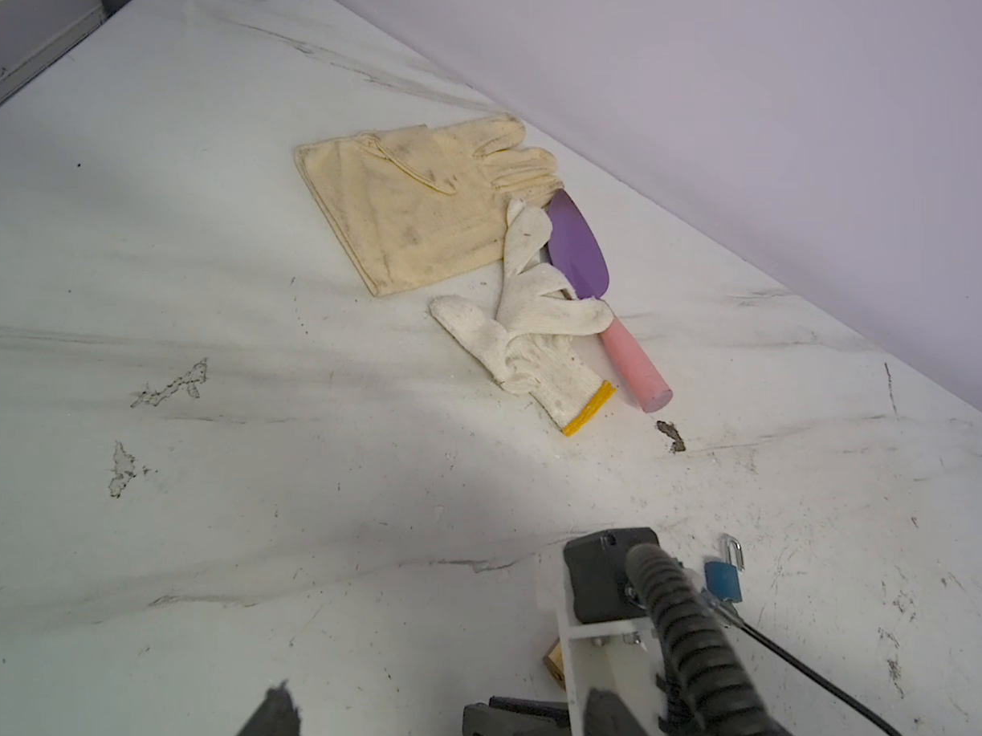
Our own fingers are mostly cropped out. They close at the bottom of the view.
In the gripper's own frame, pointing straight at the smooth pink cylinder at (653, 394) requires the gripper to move down.
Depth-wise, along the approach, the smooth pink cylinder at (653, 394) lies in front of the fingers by 31.6 cm.
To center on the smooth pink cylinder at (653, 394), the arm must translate right.
